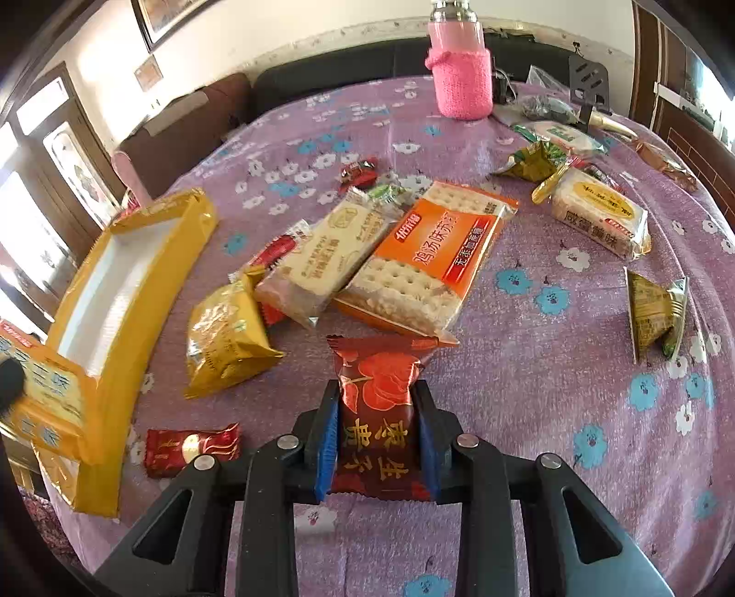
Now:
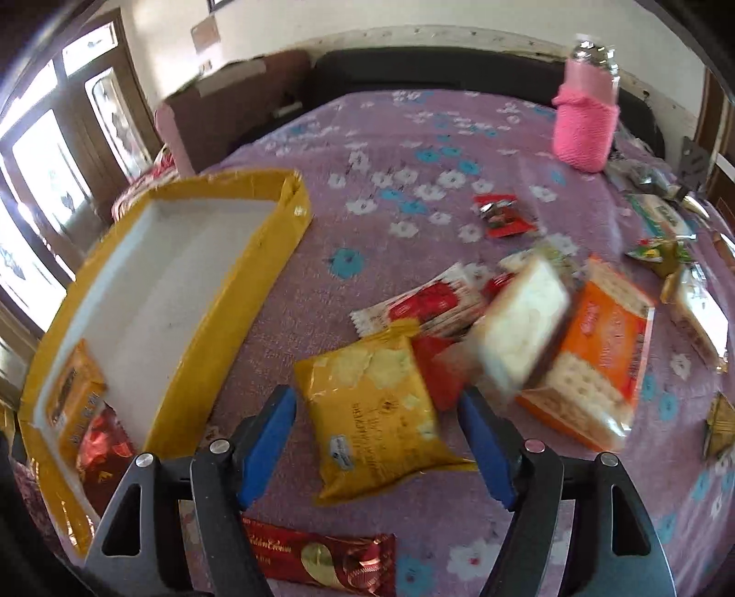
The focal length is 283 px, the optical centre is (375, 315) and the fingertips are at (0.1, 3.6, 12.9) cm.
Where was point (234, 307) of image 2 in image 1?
[155, 292]
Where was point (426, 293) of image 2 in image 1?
[274, 245]
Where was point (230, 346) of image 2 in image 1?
[157, 318]
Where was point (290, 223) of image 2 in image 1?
[197, 227]
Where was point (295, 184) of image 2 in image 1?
[198, 197]
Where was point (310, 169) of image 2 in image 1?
[223, 183]
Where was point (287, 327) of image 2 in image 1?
[194, 296]
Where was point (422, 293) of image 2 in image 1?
[271, 246]
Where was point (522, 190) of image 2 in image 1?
[386, 150]
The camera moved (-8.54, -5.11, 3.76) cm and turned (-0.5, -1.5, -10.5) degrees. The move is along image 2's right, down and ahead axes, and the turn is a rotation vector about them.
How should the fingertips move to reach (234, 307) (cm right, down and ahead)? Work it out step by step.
Same point in image 1: (155, 292)
Lens distortion: too large to triangulate
Depth by eye ≈ 14.2 cm
Right of the camera ≈ -7.7 cm
Down from the camera ≈ -0.5 cm
From the fingertips = (right, down, depth) - fingertips = (-7.7, -0.5, 14.2) - (0.1, 3.6, 12.9) = (-7.8, -4.1, 1.3) cm
Is that point where the fingertips would close? no
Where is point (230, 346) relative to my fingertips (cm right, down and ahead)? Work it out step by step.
Same point in image 1: (157, 318)
Lens distortion: too large to triangulate
Depth by eye ≈ 14.6 cm
Right of the camera ≈ -8.2 cm
Down from the camera ≈ 1.8 cm
From the fingertips = (right, down, depth) - fingertips = (-8.2, 1.8, 14.6) - (0.1, 3.6, 12.9) = (-8.3, -1.8, 1.7) cm
Is that point where the fingertips would close? no
